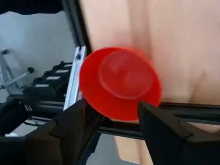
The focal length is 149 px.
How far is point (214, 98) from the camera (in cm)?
20.3
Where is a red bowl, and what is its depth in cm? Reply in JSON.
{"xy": [120, 82], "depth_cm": 25.0}
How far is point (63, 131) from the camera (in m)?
0.063
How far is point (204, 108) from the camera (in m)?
0.212
